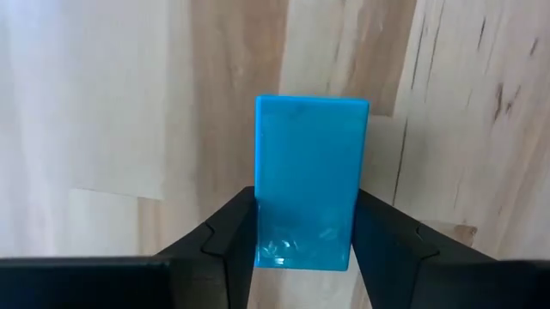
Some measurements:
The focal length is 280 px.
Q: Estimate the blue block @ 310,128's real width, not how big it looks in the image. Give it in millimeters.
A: My estimate is 33 mm.
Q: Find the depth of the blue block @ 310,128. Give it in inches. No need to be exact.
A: It's about 3 in away.
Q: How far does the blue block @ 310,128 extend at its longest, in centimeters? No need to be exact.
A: It comes to about 6 cm.
